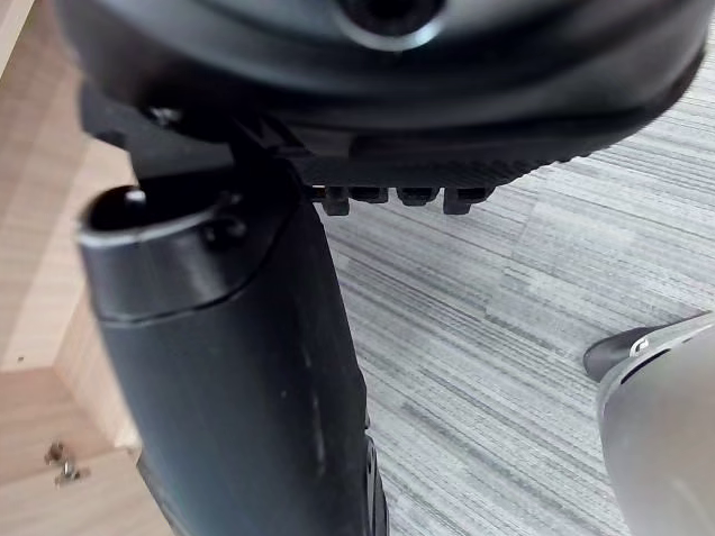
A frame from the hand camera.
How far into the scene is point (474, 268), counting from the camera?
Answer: 58.5 cm.
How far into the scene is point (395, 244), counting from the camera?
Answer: 65.8 cm.
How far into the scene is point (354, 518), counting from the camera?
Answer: 7.9 cm.
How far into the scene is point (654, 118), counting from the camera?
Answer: 6.1 cm.
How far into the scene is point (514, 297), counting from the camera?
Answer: 54.9 cm.
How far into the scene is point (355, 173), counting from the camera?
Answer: 7.5 cm.
